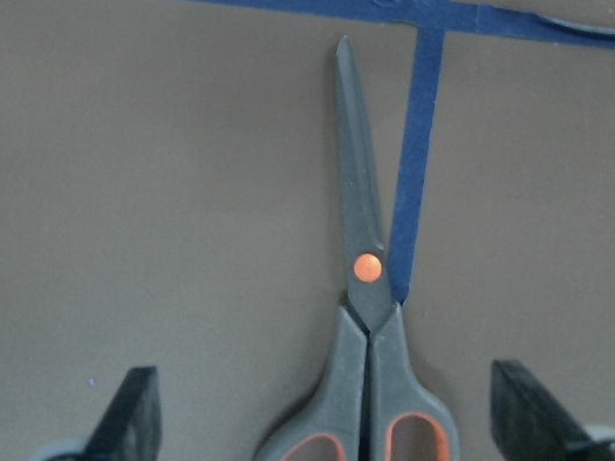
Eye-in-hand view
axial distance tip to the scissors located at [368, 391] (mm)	42
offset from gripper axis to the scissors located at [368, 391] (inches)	0.8 right, 1.0 down
